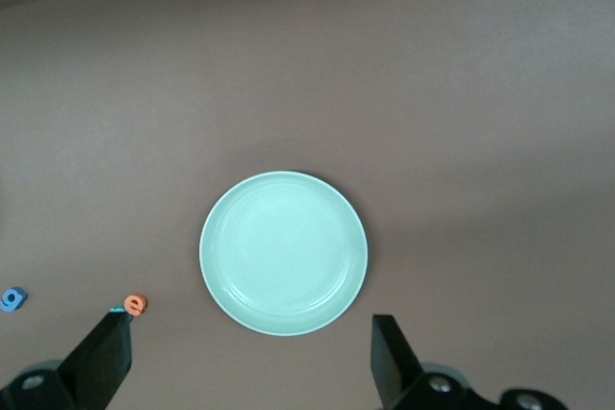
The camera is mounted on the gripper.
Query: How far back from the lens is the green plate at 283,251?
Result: 20.0 in
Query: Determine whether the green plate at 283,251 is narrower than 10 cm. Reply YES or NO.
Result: NO
